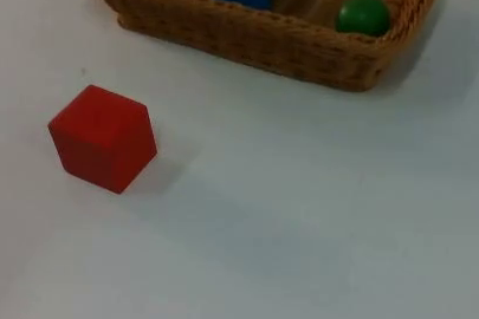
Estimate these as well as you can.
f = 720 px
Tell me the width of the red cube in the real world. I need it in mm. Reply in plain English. The real-world width of the red cube is close to 67 mm.
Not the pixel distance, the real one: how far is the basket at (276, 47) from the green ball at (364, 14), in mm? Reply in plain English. The distance of the basket from the green ball is about 75 mm.
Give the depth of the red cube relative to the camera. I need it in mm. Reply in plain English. The range from the camera to the red cube is 483 mm.
